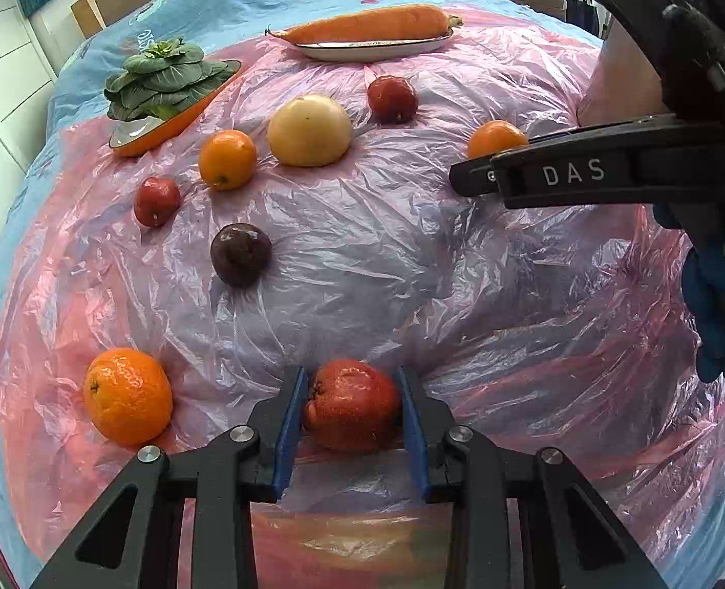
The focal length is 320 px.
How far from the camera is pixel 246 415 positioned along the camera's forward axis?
0.353 feet

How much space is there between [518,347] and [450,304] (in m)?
0.03

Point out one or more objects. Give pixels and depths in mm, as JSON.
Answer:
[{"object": "carrot", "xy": [372, 23], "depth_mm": 244}, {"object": "small red apple", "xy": [157, 201], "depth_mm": 158}, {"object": "orange", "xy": [127, 396], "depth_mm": 95}, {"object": "leafy green vegetable", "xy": [162, 82], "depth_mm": 201}, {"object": "dark plum", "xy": [239, 254], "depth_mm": 130}, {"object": "white plate", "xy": [372, 50], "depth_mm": 233}]

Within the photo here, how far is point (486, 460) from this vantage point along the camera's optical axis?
0.213 ft

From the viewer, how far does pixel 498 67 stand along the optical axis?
0.20m

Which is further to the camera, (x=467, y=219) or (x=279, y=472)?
(x=467, y=219)

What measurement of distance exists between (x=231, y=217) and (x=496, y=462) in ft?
0.55

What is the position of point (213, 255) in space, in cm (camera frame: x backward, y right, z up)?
(-12.8, -6.6, 1.8)

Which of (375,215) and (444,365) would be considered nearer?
(444,365)

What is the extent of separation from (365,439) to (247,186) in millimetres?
158

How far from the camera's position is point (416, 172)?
15.5 centimetres

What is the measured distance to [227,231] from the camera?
13.0 cm

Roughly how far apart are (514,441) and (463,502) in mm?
51

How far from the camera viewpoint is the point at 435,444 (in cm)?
7.4

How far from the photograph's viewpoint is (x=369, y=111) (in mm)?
191

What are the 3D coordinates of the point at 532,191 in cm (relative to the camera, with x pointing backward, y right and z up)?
(-8.3, 5.3, 3.2)

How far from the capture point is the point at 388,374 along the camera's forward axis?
0.11 m

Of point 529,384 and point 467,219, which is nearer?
point 529,384
